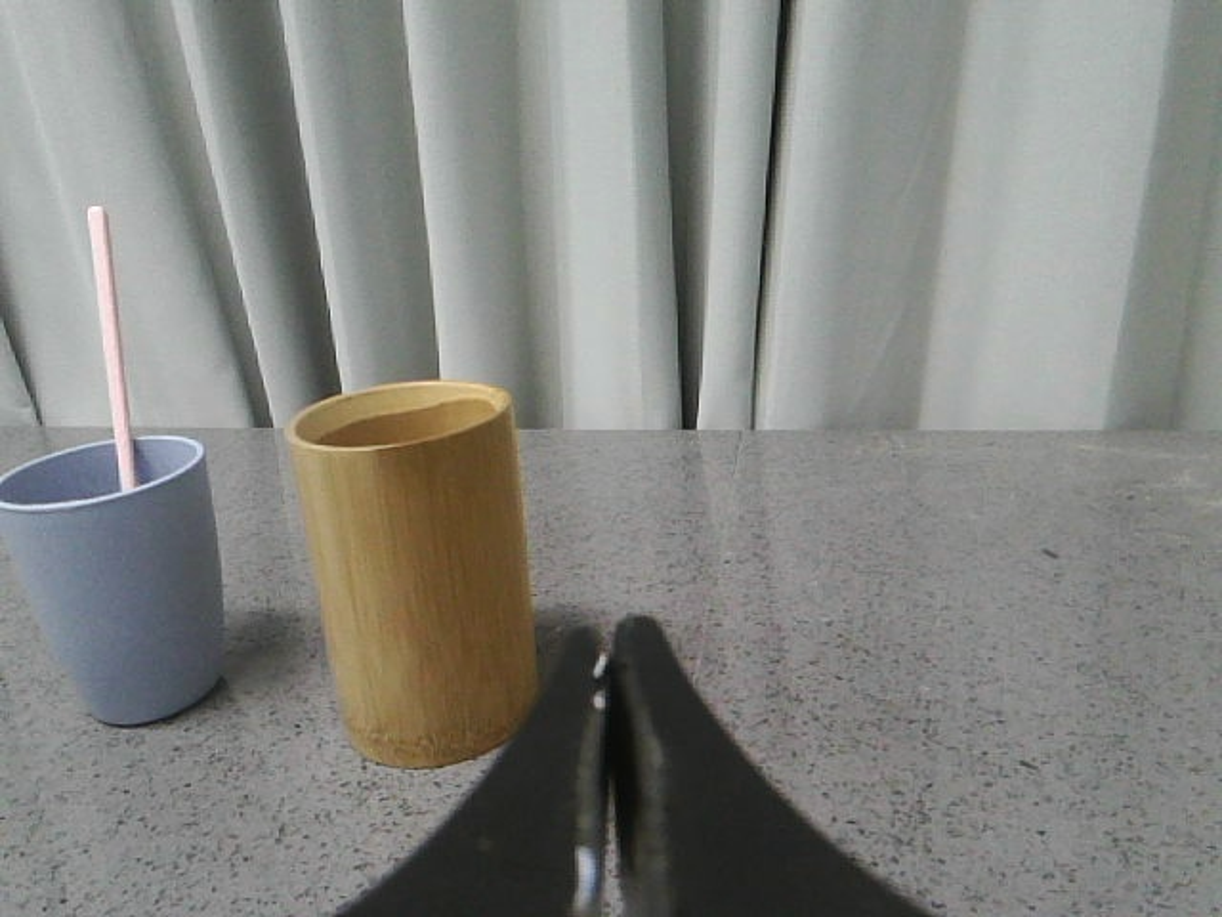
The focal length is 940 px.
closest to cam between the chopstick and the holder? the holder
How long do you think the holder is? 0.149 m
Hey, how wide's the holder? 0.076 m
How far away from the viewer does the cup sit? 0.356 m
